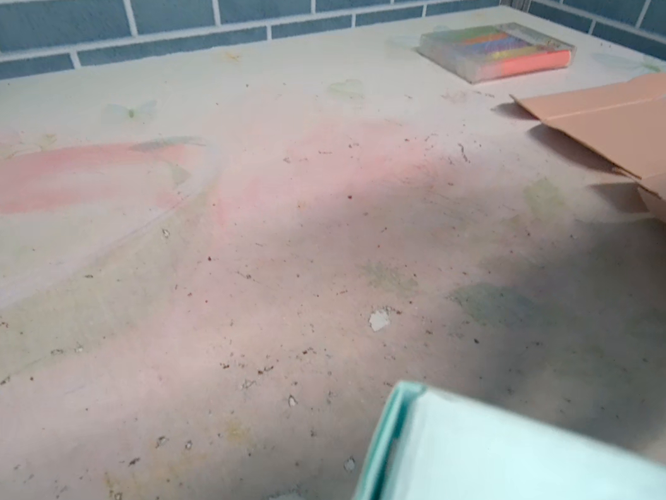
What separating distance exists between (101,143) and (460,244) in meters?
0.28

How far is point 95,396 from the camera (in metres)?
0.18

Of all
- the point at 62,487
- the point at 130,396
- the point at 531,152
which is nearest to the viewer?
the point at 62,487

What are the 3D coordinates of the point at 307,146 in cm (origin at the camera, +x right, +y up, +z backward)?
(-2.0, 7.1, -35.0)

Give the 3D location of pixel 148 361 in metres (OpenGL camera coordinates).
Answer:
(-0.083, -0.049, -0.190)

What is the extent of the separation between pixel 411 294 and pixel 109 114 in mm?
302

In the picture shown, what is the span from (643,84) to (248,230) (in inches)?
17.46

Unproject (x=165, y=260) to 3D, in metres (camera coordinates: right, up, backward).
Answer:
(-0.094, -0.008, -0.244)

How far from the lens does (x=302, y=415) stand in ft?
0.56

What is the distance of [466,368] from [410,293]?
51mm

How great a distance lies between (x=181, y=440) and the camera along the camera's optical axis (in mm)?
161

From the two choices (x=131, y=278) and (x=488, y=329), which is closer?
(x=488, y=329)

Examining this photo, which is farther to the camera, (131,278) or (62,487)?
(131,278)

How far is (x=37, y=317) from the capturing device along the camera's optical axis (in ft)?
0.69

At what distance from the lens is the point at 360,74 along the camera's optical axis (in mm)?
475

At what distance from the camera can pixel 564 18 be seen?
720 mm

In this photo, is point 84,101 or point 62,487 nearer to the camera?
point 62,487

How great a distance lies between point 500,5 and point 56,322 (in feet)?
2.48

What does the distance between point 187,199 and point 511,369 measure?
22.0 cm

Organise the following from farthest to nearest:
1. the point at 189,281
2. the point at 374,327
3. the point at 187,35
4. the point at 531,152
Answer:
the point at 187,35 → the point at 531,152 → the point at 189,281 → the point at 374,327

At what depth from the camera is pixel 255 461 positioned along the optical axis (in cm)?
15.5

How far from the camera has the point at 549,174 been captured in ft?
1.08

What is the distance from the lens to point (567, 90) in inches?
18.09
